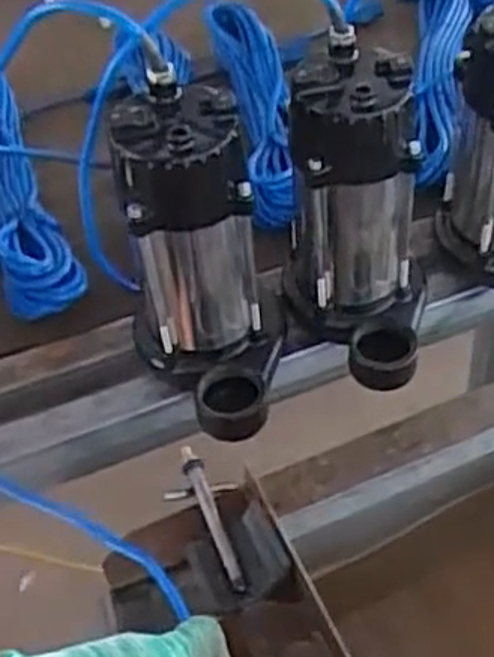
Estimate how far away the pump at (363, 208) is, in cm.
74.7
